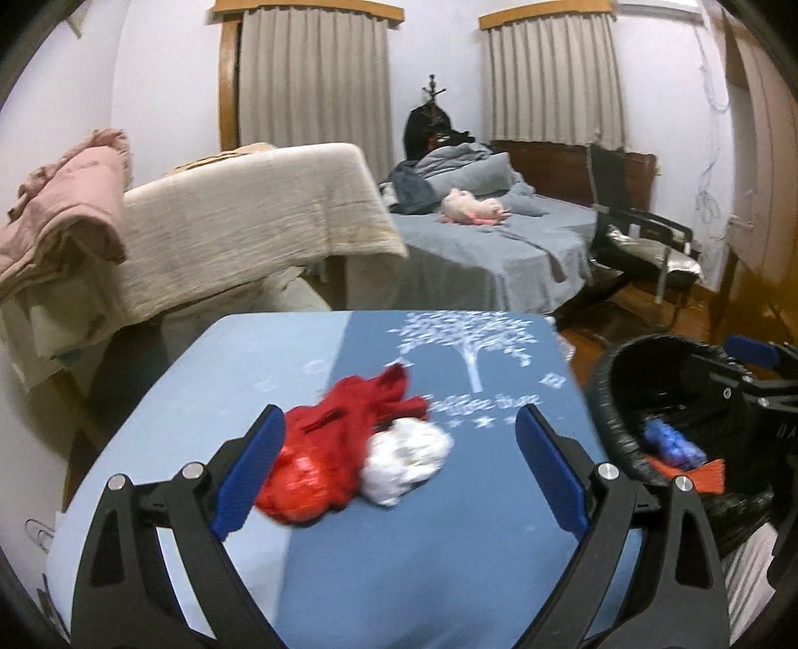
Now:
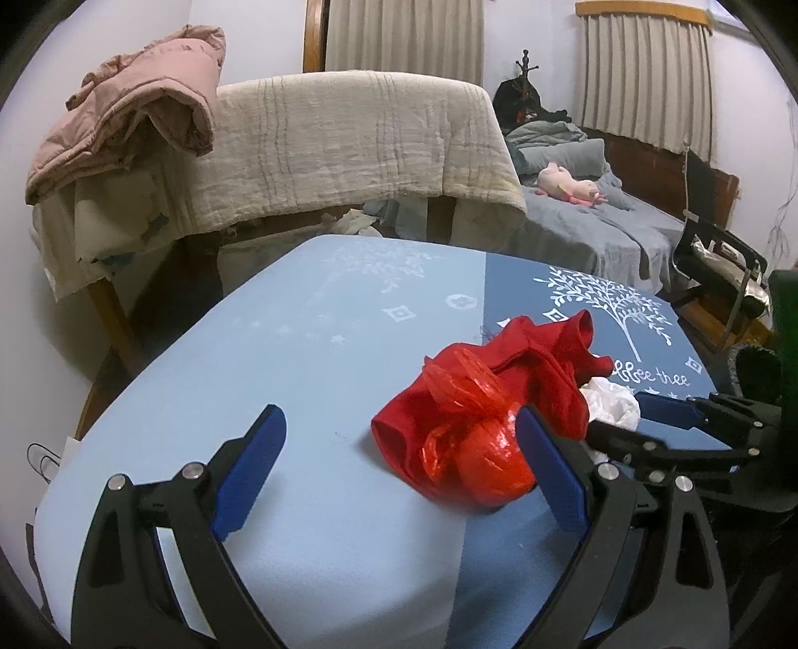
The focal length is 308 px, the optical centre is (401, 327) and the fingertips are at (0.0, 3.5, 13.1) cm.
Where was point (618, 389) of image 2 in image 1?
[423, 426]
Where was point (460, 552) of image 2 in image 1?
[286, 553]
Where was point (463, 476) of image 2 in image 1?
[277, 502]
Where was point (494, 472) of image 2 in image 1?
[288, 498]
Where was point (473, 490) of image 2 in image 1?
[283, 511]
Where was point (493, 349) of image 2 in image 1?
[319, 408]
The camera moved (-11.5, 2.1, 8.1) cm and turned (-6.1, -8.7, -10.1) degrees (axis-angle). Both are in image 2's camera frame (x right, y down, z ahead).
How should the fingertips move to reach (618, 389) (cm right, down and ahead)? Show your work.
Same point in image 1: (423, 426)
Lens distortion: too large to triangulate
Depth by eye ≈ 16.7 cm
Right of the camera ≈ 14.6 cm
Down from the camera ≈ 4.1 cm
From the fingertips = (right, down, depth) - fingertips = (14.6, 4.1, 16.7) - (0.0, 3.5, 13.1) = (14.6, 0.6, 3.6) cm
Is that point where the fingertips would close? no
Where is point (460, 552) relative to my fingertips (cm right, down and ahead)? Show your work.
Same point in image 1: (286, 553)
Lens distortion: too large to triangulate
Depth by eye ≈ 12.2 cm
Right of the camera ≈ 2.9 cm
Down from the camera ≈ 11.3 cm
From the fingertips = (right, down, depth) - fingertips = (2.9, 11.3, 12.2) - (0.0, 3.5, 13.1) = (2.9, 7.8, -0.9) cm
Is that point where the fingertips would close? no
